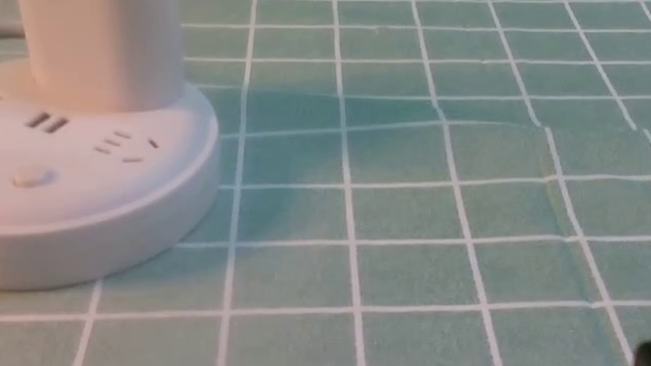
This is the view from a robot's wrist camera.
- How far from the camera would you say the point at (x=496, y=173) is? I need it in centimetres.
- 42.3 cm
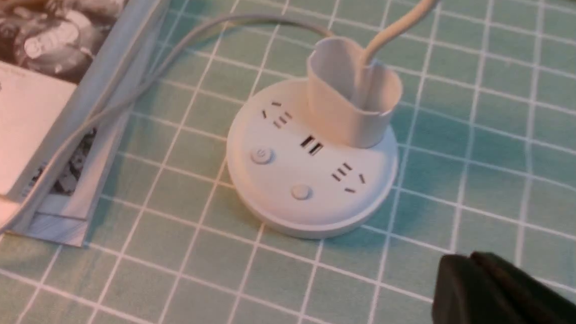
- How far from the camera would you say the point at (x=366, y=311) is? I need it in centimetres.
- 33.1 cm
